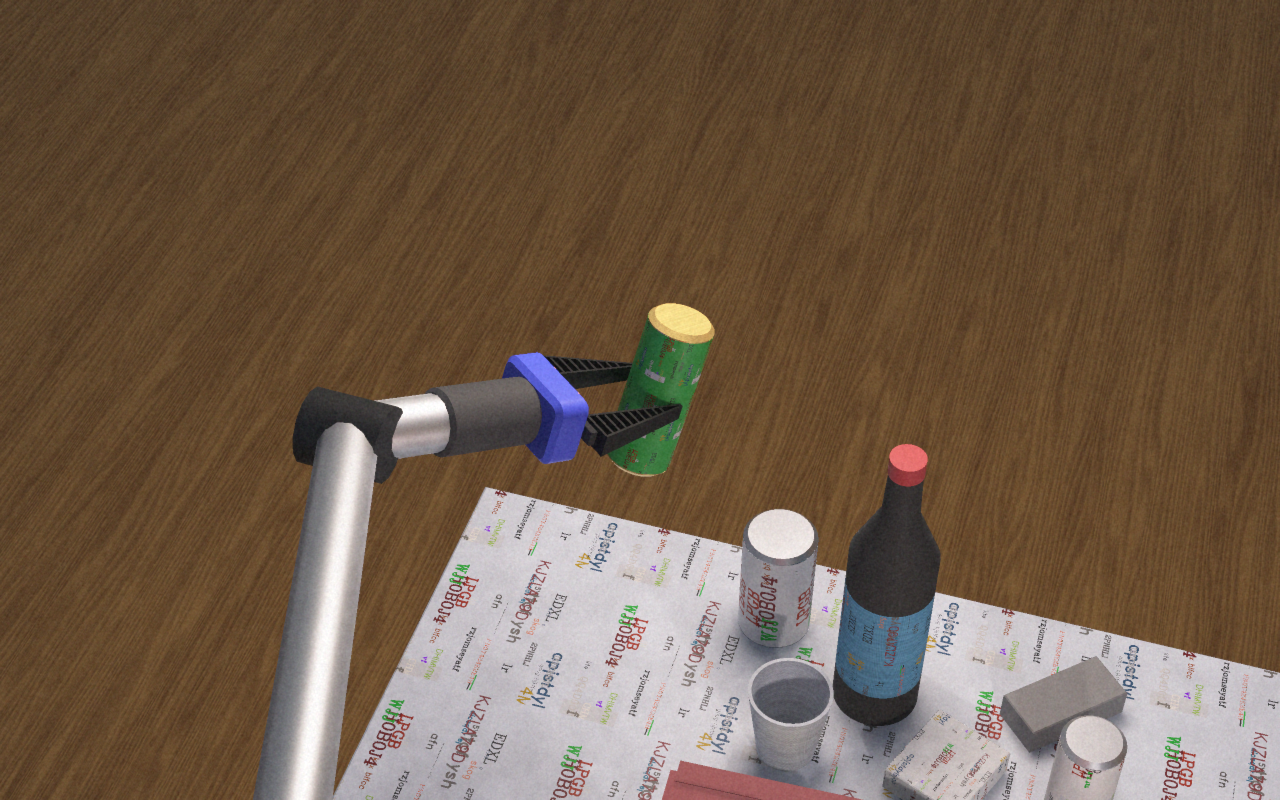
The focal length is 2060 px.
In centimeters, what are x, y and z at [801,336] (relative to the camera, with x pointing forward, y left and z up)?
(354.8, -27.9, 11.0)

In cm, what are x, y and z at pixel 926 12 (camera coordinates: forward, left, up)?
(425.2, -59.2, 80.1)

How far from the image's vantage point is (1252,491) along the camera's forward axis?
3.296m

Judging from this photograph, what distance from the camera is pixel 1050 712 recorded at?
178.3 centimetres

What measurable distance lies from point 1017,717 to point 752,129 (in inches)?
91.43

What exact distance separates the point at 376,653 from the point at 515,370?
159.1cm

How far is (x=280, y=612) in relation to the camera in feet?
10.181

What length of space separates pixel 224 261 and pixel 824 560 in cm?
124.3

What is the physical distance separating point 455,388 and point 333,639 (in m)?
0.313

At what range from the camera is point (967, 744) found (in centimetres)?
176.1

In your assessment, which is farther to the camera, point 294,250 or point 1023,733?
point 294,250

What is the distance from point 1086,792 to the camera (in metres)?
1.641

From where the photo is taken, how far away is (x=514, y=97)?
4.032 m

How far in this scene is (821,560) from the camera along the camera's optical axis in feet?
10.450

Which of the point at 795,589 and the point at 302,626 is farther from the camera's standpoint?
the point at 795,589

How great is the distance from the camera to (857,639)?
1.739m

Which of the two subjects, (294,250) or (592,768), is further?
(294,250)
